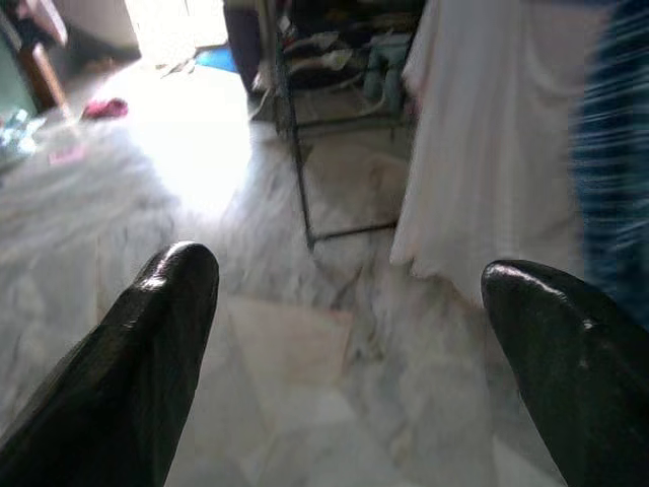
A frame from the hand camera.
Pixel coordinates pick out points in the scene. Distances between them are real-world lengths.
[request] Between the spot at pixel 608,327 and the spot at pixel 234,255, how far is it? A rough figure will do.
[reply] Somewhere around 1.17 m.
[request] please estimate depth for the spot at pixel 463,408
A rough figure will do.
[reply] It's about 0.83 m away.
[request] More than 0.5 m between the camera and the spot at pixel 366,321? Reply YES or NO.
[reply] YES
